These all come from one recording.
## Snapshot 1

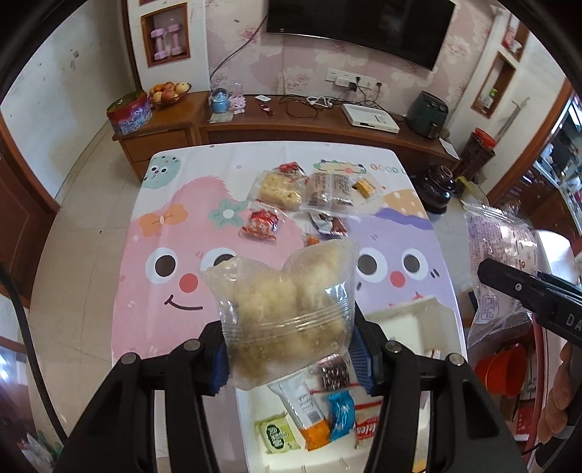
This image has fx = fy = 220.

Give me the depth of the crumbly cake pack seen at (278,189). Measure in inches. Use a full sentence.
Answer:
Relative to the camera, the crumbly cake pack seen at (278,189) sits at a depth of 16.1 in.
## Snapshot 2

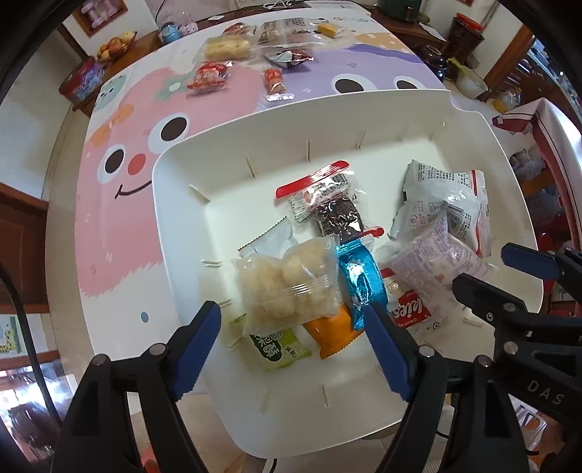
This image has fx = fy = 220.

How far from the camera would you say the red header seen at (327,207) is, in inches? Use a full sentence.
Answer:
Seen from the camera, the red header seen at (327,207) lies at a depth of 8.2 in.
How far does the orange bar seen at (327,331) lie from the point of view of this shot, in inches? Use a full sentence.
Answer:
The distance from the camera to the orange bar seen at (327,331) is 7.3 in.
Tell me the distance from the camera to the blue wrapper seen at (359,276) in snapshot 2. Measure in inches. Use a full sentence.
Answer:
Along the camera's viewing axis, the blue wrapper seen at (359,276) in snapshot 2 is 7.2 in out.
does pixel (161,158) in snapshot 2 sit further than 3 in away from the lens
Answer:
yes
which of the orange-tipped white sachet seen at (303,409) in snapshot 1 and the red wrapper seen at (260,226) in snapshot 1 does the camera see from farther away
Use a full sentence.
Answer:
Measured from the camera, the farther of the orange-tipped white sachet seen at (303,409) in snapshot 1 and the red wrapper seen at (260,226) in snapshot 1 is the red wrapper.
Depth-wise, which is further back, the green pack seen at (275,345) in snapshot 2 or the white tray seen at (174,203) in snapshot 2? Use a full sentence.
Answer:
Of the two, the green pack seen at (275,345) in snapshot 2 and the white tray seen at (174,203) in snapshot 2, the farther is the green pack.
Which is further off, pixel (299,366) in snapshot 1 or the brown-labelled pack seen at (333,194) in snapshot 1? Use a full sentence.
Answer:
Of pixel (299,366) in snapshot 1 and the brown-labelled pack seen at (333,194) in snapshot 1, the one with the larger depth is the brown-labelled pack seen at (333,194) in snapshot 1.
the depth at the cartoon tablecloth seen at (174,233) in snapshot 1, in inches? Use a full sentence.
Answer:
From the lens, the cartoon tablecloth seen at (174,233) in snapshot 1 is about 15.0 in away.
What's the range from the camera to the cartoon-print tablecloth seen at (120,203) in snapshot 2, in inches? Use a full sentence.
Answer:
The distance between the lens and the cartoon-print tablecloth seen at (120,203) in snapshot 2 is 9.2 in.
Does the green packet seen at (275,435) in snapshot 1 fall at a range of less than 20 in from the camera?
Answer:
yes
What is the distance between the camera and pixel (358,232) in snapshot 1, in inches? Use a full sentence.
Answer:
Pixel (358,232) in snapshot 1 has a depth from the camera of 16.3 in.
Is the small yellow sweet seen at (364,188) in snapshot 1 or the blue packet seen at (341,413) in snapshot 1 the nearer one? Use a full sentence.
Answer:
In the depth comparison of the small yellow sweet seen at (364,188) in snapshot 1 and the blue packet seen at (341,413) in snapshot 1, the closer one is the blue packet.
